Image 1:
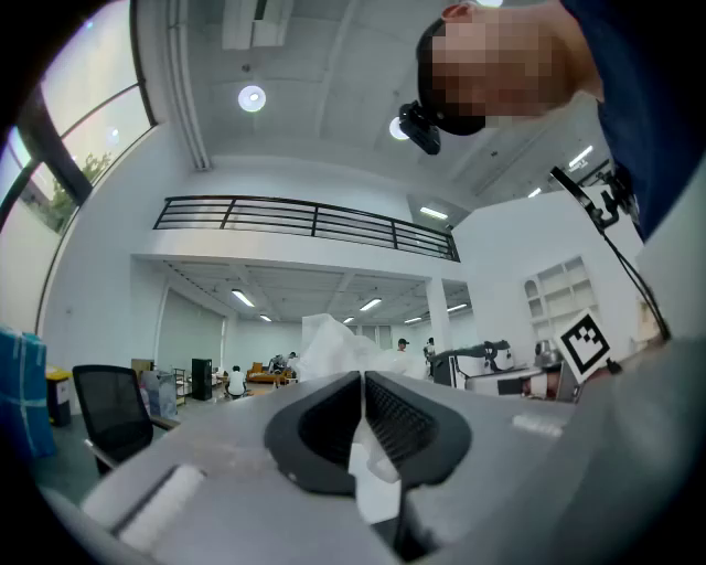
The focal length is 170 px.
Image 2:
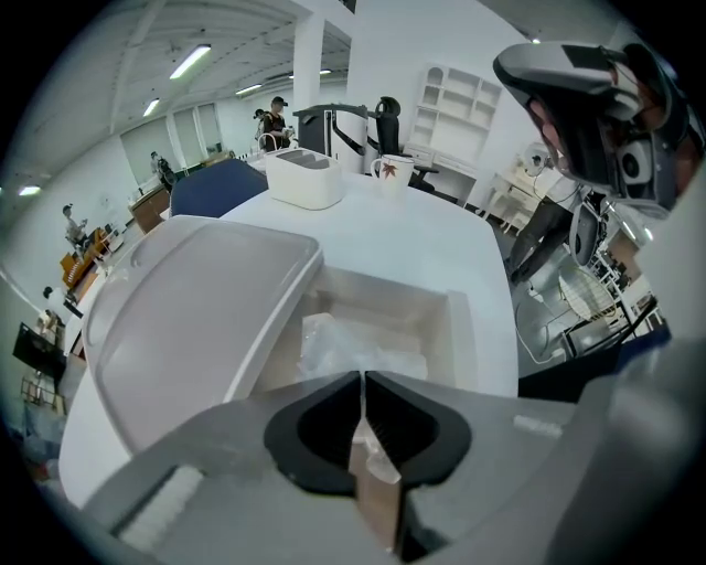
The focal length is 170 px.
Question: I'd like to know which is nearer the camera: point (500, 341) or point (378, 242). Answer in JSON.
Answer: {"estimate": "point (500, 341)"}

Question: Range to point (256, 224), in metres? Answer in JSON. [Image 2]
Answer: {"estimate_m": 0.27}

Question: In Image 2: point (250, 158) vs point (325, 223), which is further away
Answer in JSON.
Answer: {"estimate": "point (250, 158)"}

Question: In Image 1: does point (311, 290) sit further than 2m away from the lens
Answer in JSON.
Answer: {"estimate": true}

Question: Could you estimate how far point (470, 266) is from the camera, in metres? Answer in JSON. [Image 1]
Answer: {"estimate_m": 2.86}

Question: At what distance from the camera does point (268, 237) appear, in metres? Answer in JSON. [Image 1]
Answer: {"estimate_m": 2.12}

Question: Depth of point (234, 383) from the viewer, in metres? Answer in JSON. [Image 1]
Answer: {"estimate_m": 3.13}

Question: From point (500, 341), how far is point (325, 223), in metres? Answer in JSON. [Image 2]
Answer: {"estimate_m": 0.32}

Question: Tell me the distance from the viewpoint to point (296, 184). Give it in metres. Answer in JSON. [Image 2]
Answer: {"estimate_m": 0.27}

